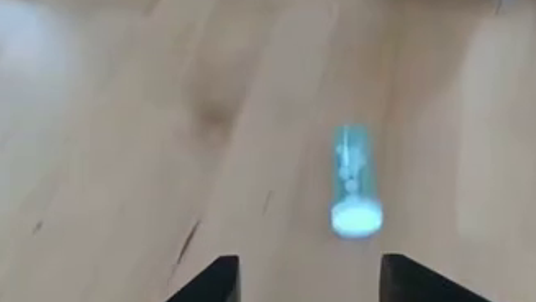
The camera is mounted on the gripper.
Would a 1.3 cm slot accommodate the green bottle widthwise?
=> no
